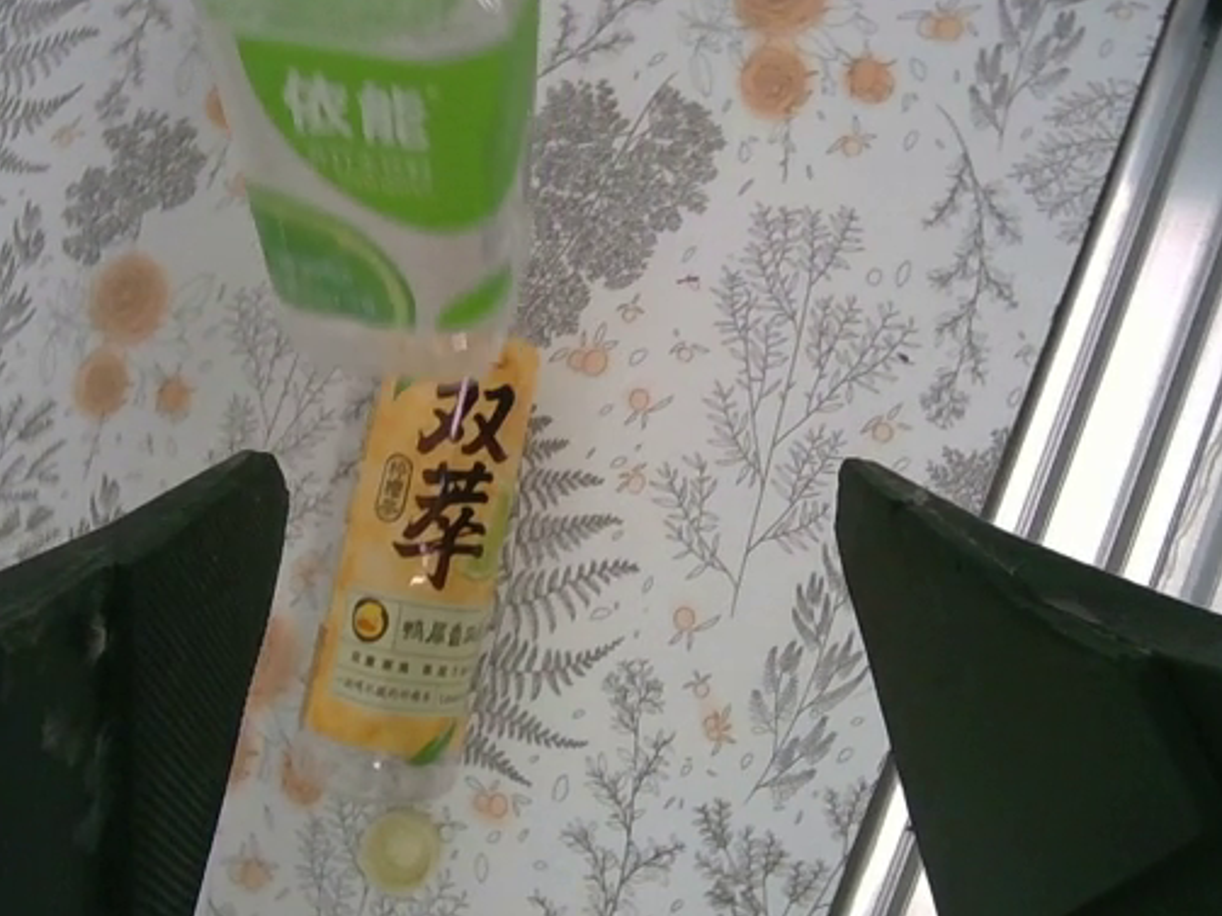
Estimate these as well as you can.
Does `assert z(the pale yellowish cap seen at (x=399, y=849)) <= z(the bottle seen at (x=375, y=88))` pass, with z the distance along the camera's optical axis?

no

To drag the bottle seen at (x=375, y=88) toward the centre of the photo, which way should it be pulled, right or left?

right

